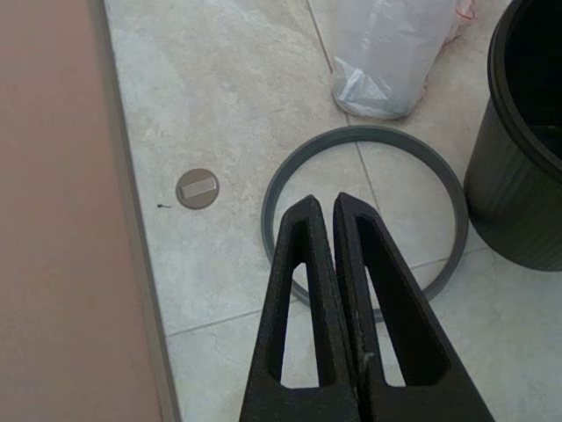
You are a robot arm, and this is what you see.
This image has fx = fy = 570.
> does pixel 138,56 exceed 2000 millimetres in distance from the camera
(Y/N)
N
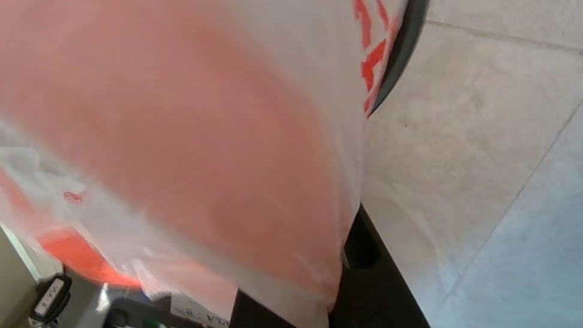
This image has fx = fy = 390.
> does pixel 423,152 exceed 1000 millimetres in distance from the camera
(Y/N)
N
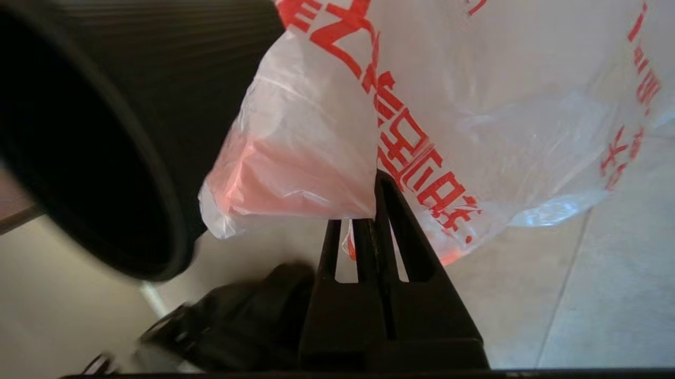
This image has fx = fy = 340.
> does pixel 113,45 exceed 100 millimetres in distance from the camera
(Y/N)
Y
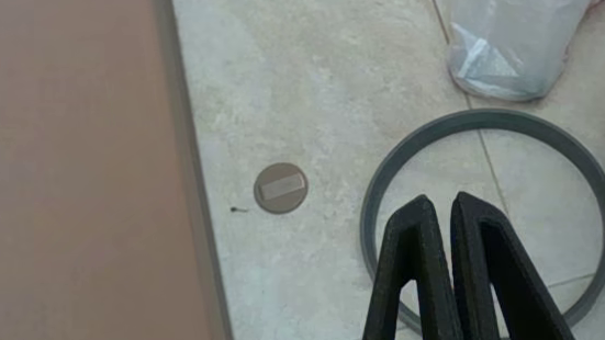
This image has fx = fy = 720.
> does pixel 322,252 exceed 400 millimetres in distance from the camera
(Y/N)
Y
